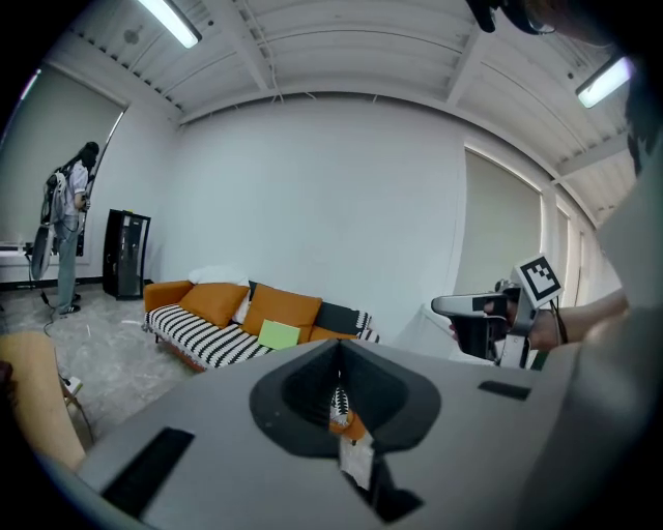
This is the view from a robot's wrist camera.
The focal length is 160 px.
[request] what is the distance from camera to the point at (224, 225) minus the distance to the point at (419, 208)
[reply] 21.8 centimeters
[request] At what distance from the camera does the point at (433, 252) appear?
[reply] 110.0 centimeters
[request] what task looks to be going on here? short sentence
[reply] Someone seems to be operating hand-held grippers, perhaps to record a demonstration, but the exact task isn't clear.
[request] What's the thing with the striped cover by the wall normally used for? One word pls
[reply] Sitting
[request] Estimate the camera's range to the point at (292, 251).
[reply] 124.1 centimeters
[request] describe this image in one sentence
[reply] A fisheye view from a gripper shows a white-walled room with furniture, a person standing at the left, and a hand holding a device with a black-and-white marker on the right.
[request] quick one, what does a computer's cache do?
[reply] It keeps frequently used data somewhere fast so it can be fetched again quickly.
[request] Could you check if the point seen at (279, 334) is closer to the camera than 200 centimeters?
[reply] yep
